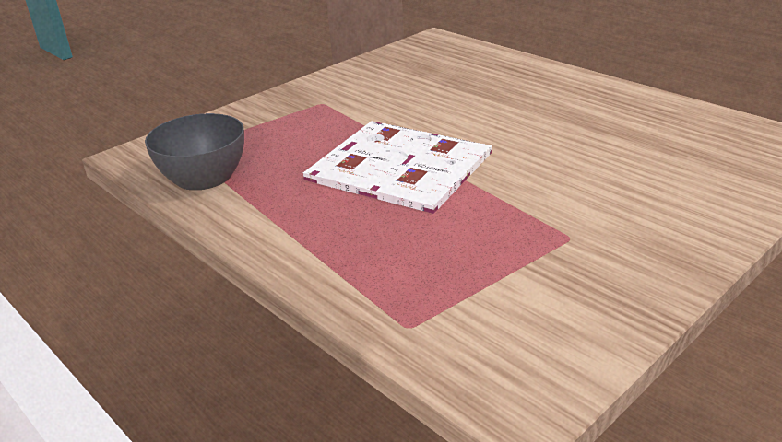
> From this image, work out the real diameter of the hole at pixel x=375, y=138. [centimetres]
about 2.3 centimetres
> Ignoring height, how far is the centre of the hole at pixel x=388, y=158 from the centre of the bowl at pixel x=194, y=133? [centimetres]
about 23.0 centimetres
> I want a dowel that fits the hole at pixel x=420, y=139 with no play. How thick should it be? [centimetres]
about 2.8 centimetres
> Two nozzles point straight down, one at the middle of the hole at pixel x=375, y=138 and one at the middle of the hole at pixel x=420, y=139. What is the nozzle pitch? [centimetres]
about 5.9 centimetres
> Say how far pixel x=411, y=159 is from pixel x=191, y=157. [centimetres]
about 26.0 centimetres
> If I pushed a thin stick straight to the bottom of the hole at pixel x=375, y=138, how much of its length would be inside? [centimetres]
about 0.9 centimetres
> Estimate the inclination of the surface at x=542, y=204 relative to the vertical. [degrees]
about 90°
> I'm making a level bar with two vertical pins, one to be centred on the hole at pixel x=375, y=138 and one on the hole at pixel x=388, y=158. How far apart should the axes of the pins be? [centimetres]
about 5.9 centimetres
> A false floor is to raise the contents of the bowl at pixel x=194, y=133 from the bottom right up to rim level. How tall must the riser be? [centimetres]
about 5.4 centimetres
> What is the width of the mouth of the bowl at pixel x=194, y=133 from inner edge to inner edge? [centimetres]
about 11.3 centimetres
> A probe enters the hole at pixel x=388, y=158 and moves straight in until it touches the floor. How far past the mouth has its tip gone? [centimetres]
about 0.4 centimetres
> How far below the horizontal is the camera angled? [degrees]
about 33°
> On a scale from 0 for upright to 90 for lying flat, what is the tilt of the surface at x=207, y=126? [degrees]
about 12°
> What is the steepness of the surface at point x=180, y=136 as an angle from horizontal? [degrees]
about 73°
